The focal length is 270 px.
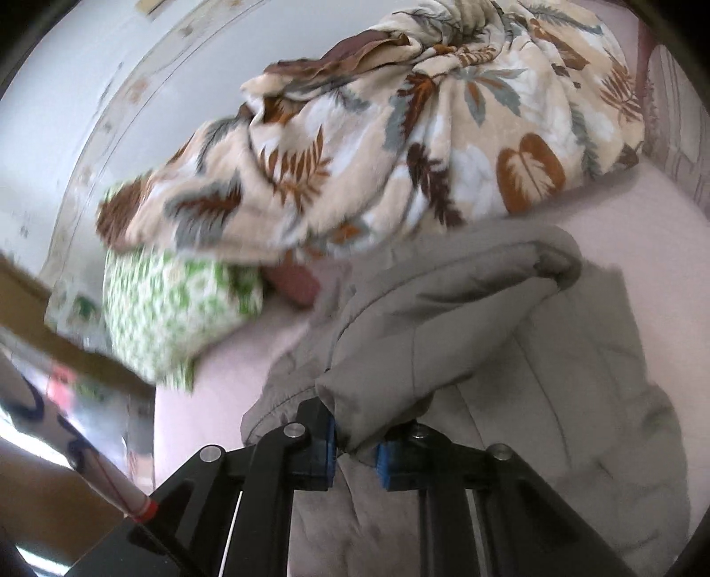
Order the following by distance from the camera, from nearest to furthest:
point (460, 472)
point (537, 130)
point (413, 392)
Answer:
point (460, 472)
point (413, 392)
point (537, 130)

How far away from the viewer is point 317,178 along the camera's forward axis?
36.0 cm

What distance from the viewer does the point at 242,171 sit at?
0.354 meters

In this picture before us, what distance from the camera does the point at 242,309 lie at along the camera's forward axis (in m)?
0.388

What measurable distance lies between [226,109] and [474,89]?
1.565 ft

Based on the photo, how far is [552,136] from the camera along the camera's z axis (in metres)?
0.246

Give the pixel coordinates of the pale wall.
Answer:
[89,67]

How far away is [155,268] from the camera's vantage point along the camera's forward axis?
0.376 meters

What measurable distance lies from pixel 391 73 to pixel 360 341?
40.4 centimetres

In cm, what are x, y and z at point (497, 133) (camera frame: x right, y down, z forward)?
(19.9, -23.5, 27.7)

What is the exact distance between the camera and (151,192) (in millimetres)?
366

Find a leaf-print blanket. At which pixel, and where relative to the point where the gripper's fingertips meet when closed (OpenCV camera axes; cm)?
(400,133), offset (6.3, -26.1, 17.3)

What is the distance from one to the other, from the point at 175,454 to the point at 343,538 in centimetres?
49.1

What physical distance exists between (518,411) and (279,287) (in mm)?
434

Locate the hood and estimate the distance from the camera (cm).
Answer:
(444, 320), 8.4 cm

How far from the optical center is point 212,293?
36.0 cm

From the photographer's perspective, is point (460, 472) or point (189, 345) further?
point (189, 345)

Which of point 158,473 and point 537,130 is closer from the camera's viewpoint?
point 537,130

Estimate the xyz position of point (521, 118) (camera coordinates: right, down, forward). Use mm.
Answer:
(236, -259, 255)

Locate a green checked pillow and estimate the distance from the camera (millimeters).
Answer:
(178, 306), 371 millimeters

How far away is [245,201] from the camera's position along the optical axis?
350 mm
